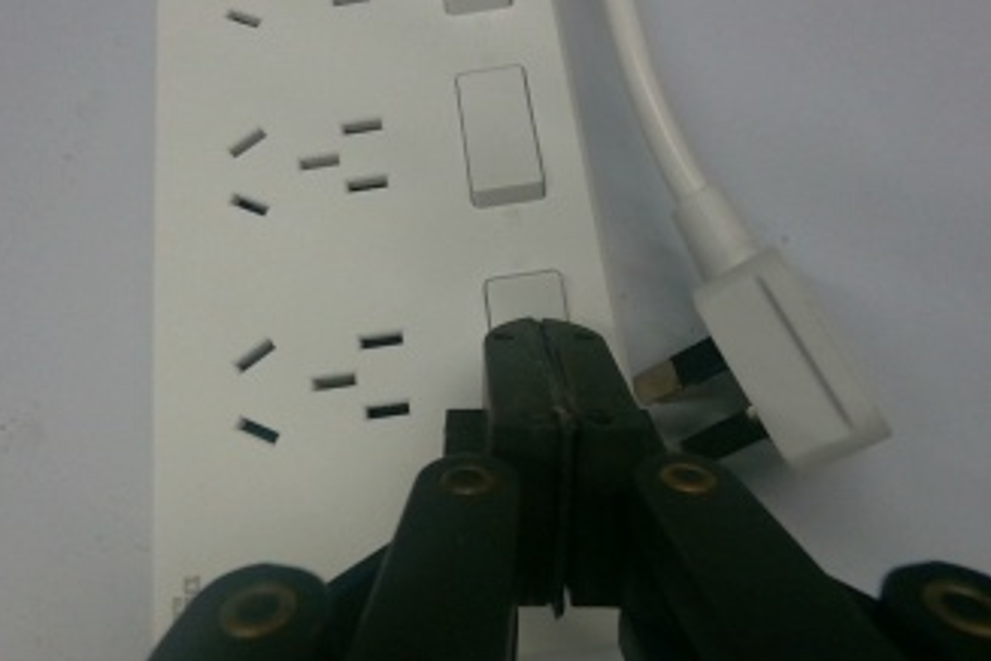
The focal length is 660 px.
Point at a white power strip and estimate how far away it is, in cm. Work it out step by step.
Position in the image: (377, 222)
Endpoints: (156, 301), (607, 301)
Size in the image = 607 − 156 = 451 px
Real size ≈ 8.5 cm
Depth = focal length × real size / size in the image = 660 × 8.5 / 451 = 12.4 cm
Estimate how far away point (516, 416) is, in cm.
7.7
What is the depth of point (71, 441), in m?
0.143
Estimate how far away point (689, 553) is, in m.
0.060
